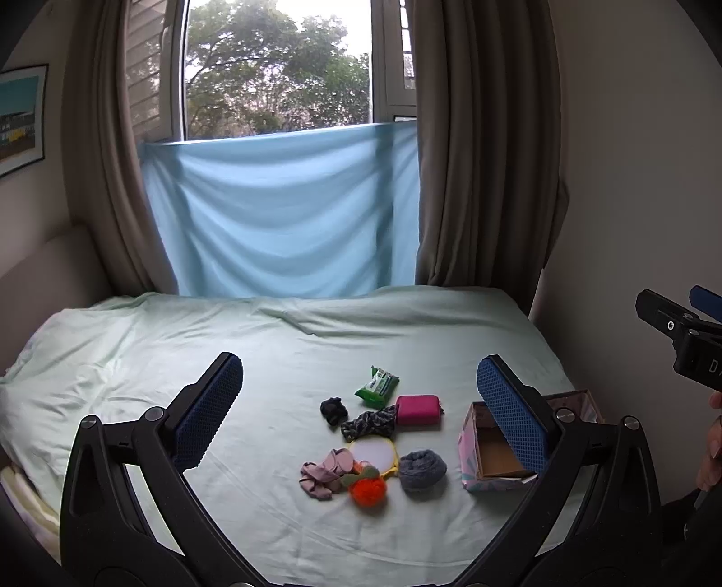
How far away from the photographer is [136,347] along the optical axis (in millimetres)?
756

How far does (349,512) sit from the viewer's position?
377 millimetres

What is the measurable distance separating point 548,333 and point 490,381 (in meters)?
0.995

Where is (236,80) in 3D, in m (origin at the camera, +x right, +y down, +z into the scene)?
(-0.488, -0.807, 0.802)

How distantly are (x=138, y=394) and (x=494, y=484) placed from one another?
0.918 m

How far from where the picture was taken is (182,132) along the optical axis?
86.6cm

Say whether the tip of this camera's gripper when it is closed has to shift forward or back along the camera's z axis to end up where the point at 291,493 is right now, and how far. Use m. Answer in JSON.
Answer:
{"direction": "forward", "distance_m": 0.277}

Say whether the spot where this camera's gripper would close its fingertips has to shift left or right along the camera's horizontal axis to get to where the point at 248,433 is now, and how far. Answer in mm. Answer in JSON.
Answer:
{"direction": "left", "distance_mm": 251}

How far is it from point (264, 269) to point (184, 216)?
0.426 meters

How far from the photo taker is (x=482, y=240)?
0.906 metres

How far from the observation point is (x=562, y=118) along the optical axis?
0.614 meters

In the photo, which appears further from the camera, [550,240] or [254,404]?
[550,240]

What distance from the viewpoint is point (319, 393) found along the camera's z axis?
0.647 meters

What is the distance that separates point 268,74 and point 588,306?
4.544 ft

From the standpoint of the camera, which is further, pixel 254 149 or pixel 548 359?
pixel 254 149

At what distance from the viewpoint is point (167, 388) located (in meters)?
0.617

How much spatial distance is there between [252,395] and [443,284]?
2.345 feet

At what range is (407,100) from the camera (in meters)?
0.825

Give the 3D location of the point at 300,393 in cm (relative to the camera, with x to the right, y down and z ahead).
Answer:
(-14.7, 27.5, 64.6)

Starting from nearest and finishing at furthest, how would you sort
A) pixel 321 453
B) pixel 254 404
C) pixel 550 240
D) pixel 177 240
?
1. pixel 321 453
2. pixel 254 404
3. pixel 550 240
4. pixel 177 240

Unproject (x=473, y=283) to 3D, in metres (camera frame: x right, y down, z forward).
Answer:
(0.428, 0.002, 0.975)

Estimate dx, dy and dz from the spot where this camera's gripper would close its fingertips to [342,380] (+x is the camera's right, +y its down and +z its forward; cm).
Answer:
(-4.2, 21.5, 55.0)

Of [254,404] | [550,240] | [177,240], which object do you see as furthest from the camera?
[177,240]

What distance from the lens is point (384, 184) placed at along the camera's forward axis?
95.2 cm

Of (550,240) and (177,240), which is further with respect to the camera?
(177,240)

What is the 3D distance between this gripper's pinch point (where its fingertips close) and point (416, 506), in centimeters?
46.5

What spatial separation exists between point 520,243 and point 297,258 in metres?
0.841
